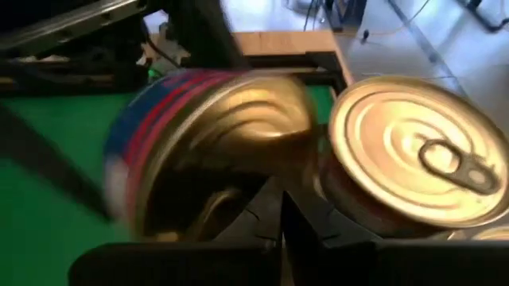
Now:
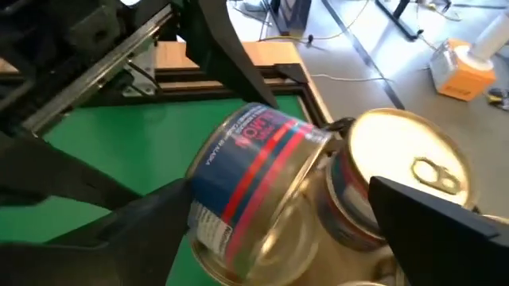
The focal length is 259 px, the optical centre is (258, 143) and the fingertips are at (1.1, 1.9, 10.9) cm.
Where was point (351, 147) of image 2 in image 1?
[333, 121]
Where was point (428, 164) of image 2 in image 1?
[448, 149]
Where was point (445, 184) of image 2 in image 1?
[474, 179]
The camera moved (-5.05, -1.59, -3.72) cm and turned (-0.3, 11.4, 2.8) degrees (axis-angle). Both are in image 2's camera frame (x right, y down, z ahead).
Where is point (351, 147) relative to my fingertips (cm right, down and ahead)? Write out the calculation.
Same point in image 1: (333, 121)
Lens distortion: small
Without the rotation = (333, 121) rotated by (0.3, -11.4, -2.8) degrees = (278, 118)
Shift in x = 278 − 351 = -73 px
Pixels from centre = 278 − 258 = 20 px
Depth = (focal length × move right − pixels from centre × move ahead) / shift = (259 × (-5.05) − 20 × (-3.72)) / (-73) = (-1307.95 − (-74.4)) / (-73) = -1233.55 / (-73) = 16.9 cm
Right of the camera = (x − centre x) × depth / focal length = (351 − 258) × 16.9 / 259 = 6.1 cm
Down from the camera = (y − centre y) × depth / focal length = (147 − 143) × 16.9 / 259 = 0.3 cm
Offset = (right, down, depth) − fingertips = (6.1, 0.3, 16.9) − (1.1, 1.9, 10.9) = (5.0, -1.6, 6.0) cm
Is that point where the fingertips would close? no
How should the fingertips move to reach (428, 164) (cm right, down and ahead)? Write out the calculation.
Same point in image 1: (448, 149)
Lens distortion: small
Without the rotation = (448, 149) rotated by (0.3, -11.4, -2.8) degrees = (378, 140)
Shift in x = 378 − 428 = -50 px
Pixels from centre = 378 − 258 = 120 px
Depth = (focal length × move right − pixels from centre × move ahead) / shift = (259 × (-5.05) − 120 × (-3.72)) / (-50) = (-1307.95 − (-446.4)) / (-50) = -861.55 / (-50) = 17.2 cm
Right of the camera = (x − centre x) × depth / focal length = (428 − 258) × 17.2 / 259 = 11.3 cm
Down from the camera = (y − centre y) × depth / focal length = (164 − 143) × 17.2 / 259 = 1.4 cm
Offset = (right, down, depth) − fingertips = (11.3, 1.4, 17.2) − (1.1, 1.9, 10.9) = (10.2, -0.5, 6.3) cm
Is that point where the fingertips would close? no
